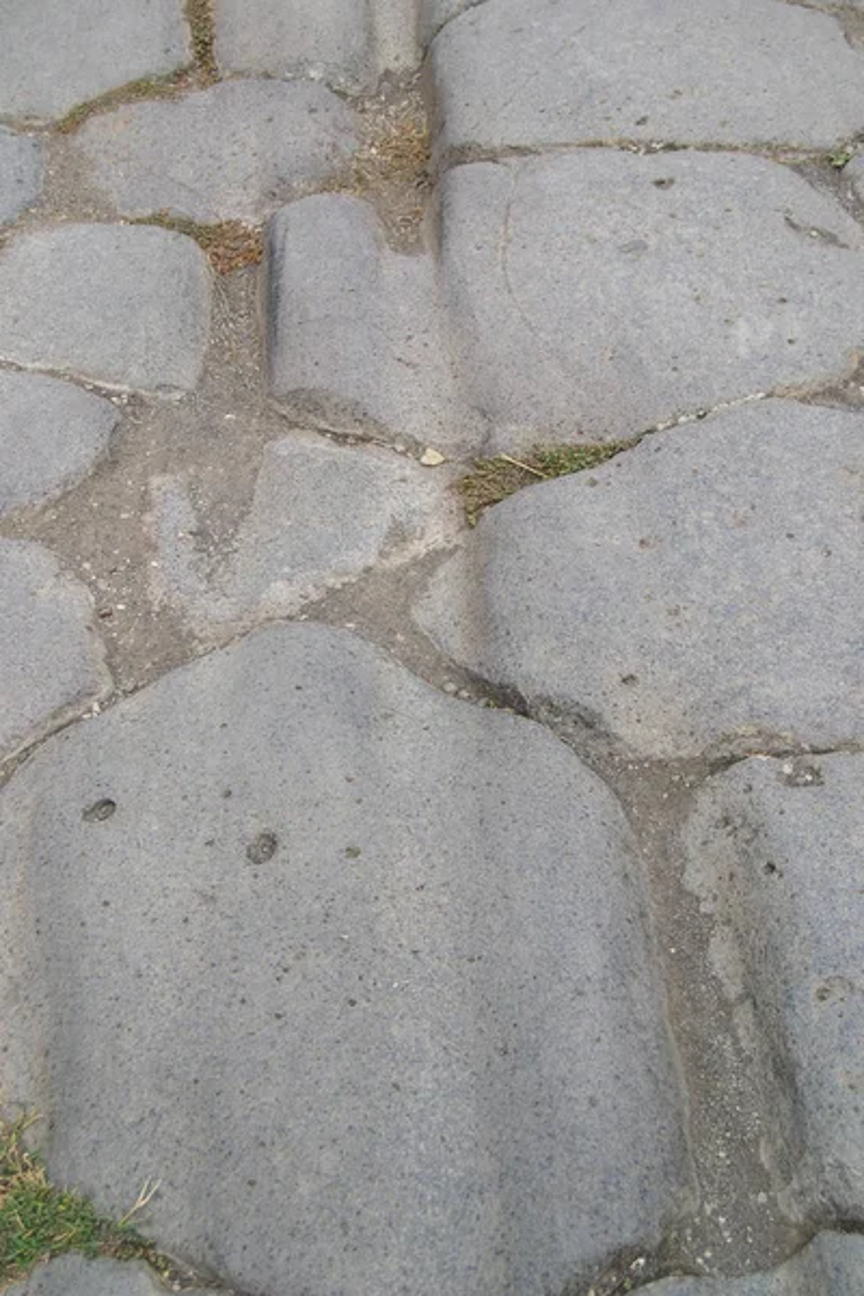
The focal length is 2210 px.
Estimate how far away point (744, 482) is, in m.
3.287
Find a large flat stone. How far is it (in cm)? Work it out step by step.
Position in the image: (219, 150)
Endpoints: (91, 167), (355, 130)
Size in pixels = sqrt((355 - 91)^2 + (167 - 130)^2) = 267 px
Physical size: about 48.3 cm
Depth = focal length * physical size / size in pixels = 2210 * 48.3 / 267 = 399.8 cm
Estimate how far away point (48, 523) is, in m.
3.354
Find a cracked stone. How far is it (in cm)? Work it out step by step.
Position in the image: (303, 530)
Endpoints: (160, 573), (446, 484)
Size in pixels = sqrt((446 - 160)^2 + (573 - 484)^2) = 300 px
Physical size: about 44.9 cm
Depth = focal length * physical size / size in pixels = 2210 * 44.9 / 300 = 330.8 cm
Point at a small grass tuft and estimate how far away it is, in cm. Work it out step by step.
Position in the image: (528, 471)
Endpoints: (461, 493), (638, 439)
Size in pixels = sqrt((638 - 461)^2 + (493 - 439)^2) = 185 px
Physical size: about 28.3 cm
Depth = focal length * physical size / size in pixels = 2210 * 28.3 / 185 = 338.1 cm
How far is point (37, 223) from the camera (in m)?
3.877
